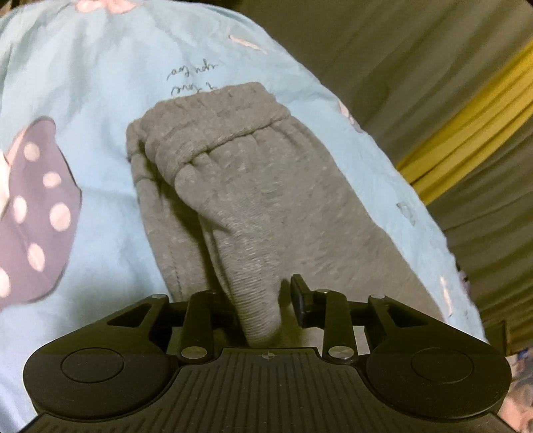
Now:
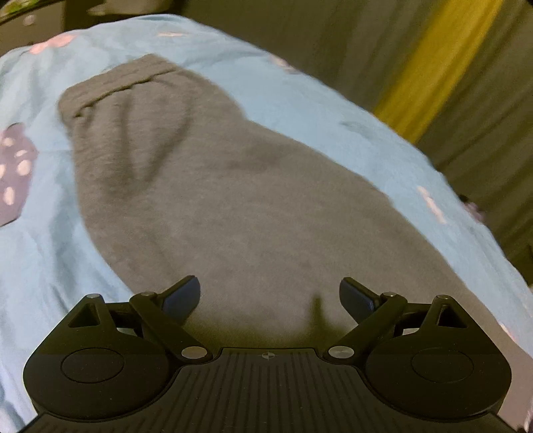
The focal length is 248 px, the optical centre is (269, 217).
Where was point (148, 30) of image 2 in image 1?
[220, 28]
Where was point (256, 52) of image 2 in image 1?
[328, 96]
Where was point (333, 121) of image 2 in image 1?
[389, 198]
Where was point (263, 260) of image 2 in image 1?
hidden
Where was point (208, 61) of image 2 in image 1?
[287, 97]
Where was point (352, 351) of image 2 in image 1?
on the gripper
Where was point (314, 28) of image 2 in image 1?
[365, 65]
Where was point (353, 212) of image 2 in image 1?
hidden
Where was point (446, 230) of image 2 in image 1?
[452, 318]
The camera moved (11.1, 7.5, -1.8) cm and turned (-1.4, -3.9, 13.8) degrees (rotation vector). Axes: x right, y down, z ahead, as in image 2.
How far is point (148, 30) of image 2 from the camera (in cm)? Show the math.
Match in image 1: (220, 28)
Lens distortion: too large to triangulate
Depth by eye: about 36.6 cm
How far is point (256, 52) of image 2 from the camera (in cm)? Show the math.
Match in image 1: (328, 96)
Lens distortion: too large to triangulate
Depth by eye: about 44.2 cm
